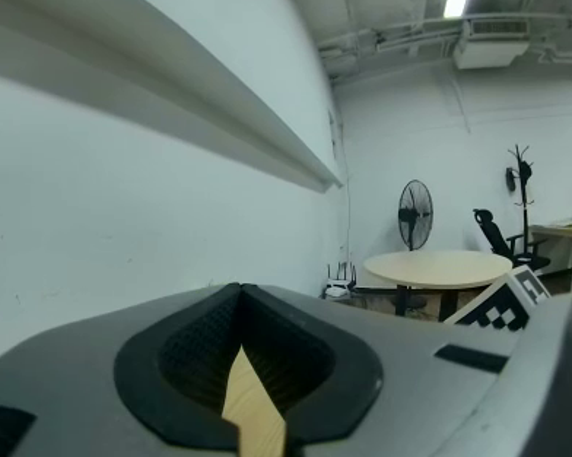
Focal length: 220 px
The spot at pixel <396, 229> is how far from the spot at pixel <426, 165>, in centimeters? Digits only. 84.9
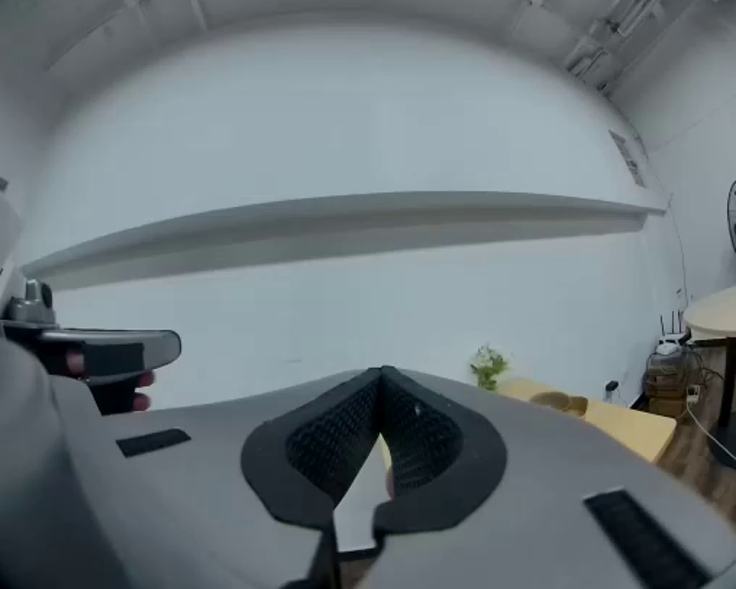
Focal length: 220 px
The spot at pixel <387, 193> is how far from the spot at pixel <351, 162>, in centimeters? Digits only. 15.1
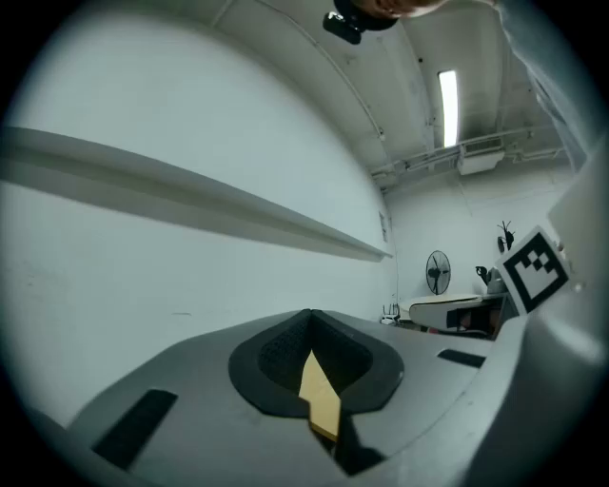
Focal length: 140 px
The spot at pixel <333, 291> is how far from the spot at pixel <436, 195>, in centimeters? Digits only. 306.6
